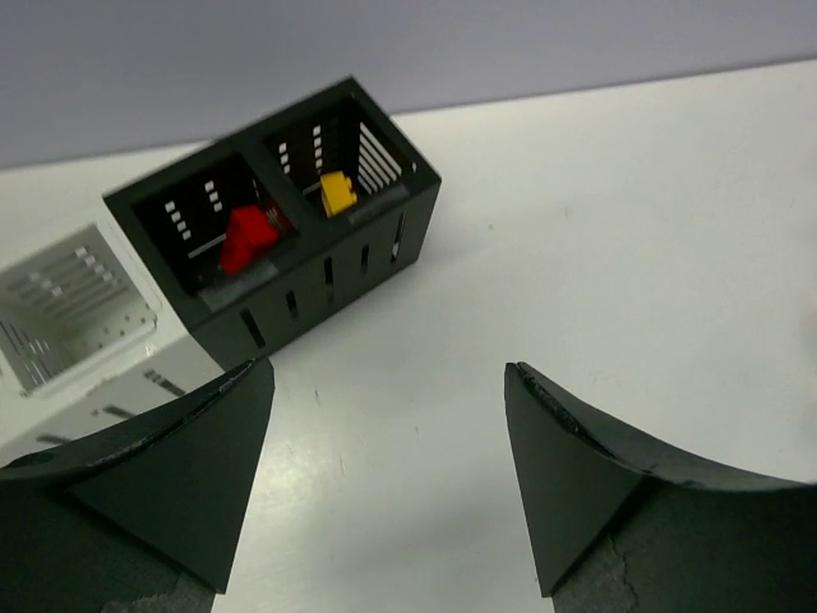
<question>Is the yellow lego @ (338, 193) still farther away than 7in along the line the tool tip is pointing?</question>
<answer>Yes</answer>
<question>How far from the camera would you say the white container @ (70, 299) is?</question>
<answer>About 13.3in.</answer>
<question>Say how far the tool tip is from the black container @ (275, 249).</question>
<answer>Approximately 7.2in.</answer>
<question>What's the forward offset of the red lego @ (249, 236) from the fingertips along the tool axis?</question>
<answer>7.1in forward.</answer>
<question>How far to the left or right of where the gripper is pointing is the red lego @ (249, 236)?</question>
<answer>That's 4.2in left.</answer>
